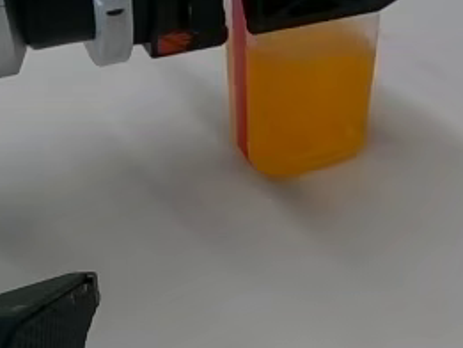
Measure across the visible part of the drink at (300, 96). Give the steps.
True span ≈ 5.9 cm
Endpoints: (229, 96), (369, 96)
Span in pixels = 369 − 229 = 140 px
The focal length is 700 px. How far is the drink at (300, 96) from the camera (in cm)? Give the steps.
Distance from the camera = focal length × true span ÷ span in pixels = 700 × 5.9 ÷ 140 = 29.5 cm
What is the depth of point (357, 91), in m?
0.29
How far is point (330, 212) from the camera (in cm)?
28.6
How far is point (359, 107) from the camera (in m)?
0.30
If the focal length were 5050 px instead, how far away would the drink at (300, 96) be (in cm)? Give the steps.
Distance from the camera = focal length × true span ÷ span in pixels = 5050 × 5.9 ÷ 140 = 212.8 cm
